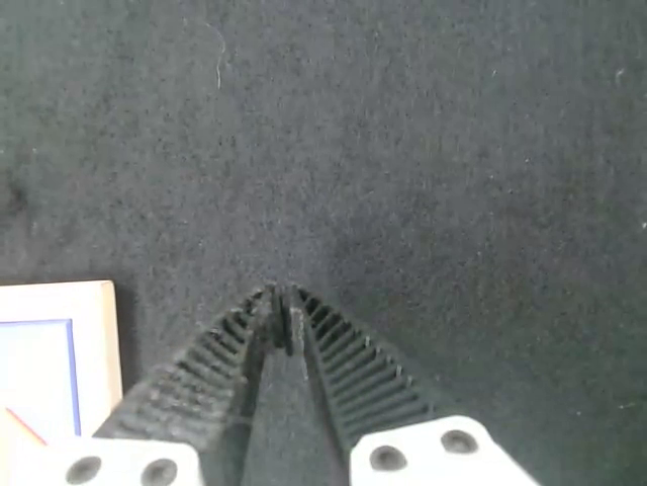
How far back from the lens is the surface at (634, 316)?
14.3 cm or so.
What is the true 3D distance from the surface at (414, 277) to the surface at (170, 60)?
They're about 10.3 cm apart.
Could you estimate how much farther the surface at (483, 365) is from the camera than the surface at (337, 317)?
The surface at (483, 365) is farther by 3.0 cm.
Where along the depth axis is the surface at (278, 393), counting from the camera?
14.6 cm, roughly.
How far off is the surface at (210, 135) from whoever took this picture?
Estimated at 14.6 cm.
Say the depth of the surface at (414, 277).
Somewhere near 14.4 cm.
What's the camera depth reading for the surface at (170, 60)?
Close to 14.6 cm.
